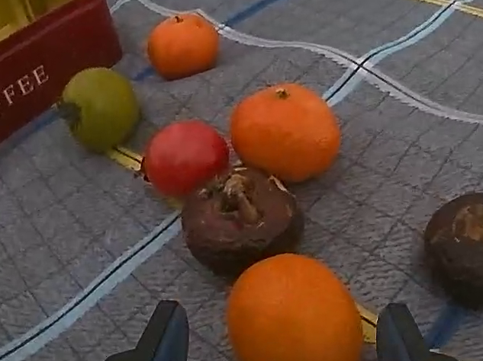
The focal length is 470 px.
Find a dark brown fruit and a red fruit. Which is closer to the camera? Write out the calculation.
Dark brown fruit: pixel (478, 240), depth ≈ 13.1 cm
Red fruit: pixel (186, 154), depth ≈ 16.6 cm
Depths: 13.1 < 16.6
Closer: dark brown fruit
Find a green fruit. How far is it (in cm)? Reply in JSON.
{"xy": [101, 113], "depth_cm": 19.9}
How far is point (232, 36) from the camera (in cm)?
27.2
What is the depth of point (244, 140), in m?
0.17
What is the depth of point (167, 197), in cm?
18.5
